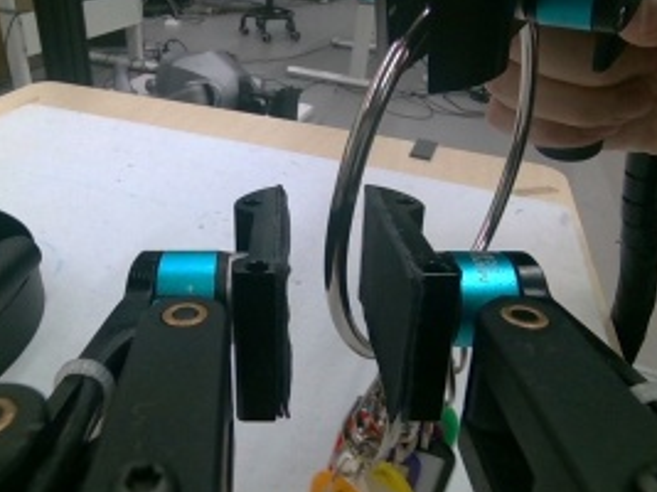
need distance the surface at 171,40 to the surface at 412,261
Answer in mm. 2991 mm
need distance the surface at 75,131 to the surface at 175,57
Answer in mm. 1553 mm
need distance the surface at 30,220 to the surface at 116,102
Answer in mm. 272 mm
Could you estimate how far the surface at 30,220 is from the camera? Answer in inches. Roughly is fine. Its depth is about 13 in.
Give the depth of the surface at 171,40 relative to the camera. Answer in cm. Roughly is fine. 273 cm, roughly.
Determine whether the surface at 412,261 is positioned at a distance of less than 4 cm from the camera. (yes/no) No
